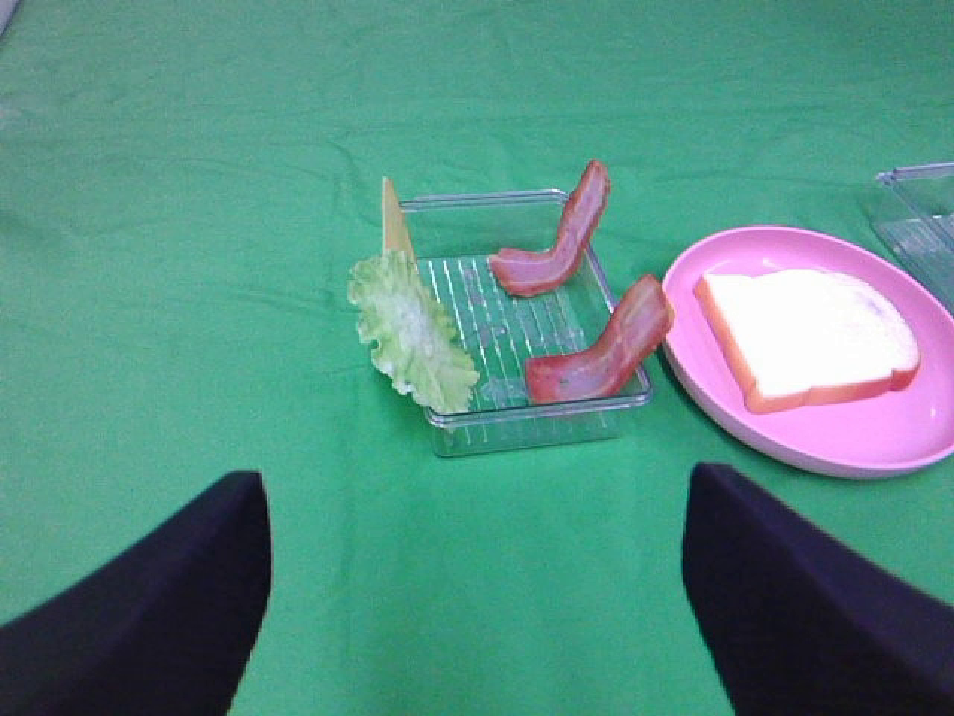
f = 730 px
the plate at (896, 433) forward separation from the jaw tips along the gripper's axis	31 cm.
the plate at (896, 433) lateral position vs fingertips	Right 28 cm.
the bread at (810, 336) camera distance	50 cm.
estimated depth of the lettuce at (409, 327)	42 cm.
